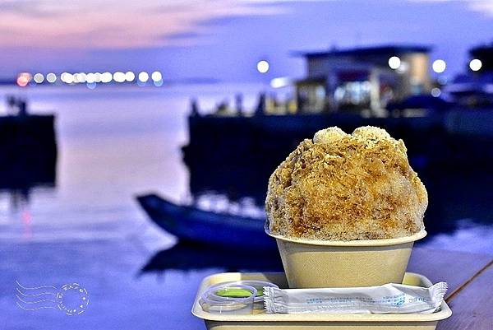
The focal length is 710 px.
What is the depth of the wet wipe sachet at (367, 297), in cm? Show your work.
Opposite edges: (263, 302), (444, 297)
Actual size ≈ 22.3 cm
Size in the image = sqrt((444 - 263)^2 + (302 - 297)^2) = 181 px
Depth = focal length * actual size / size in the image = 710 * 22.3 / 181 = 87.5 cm
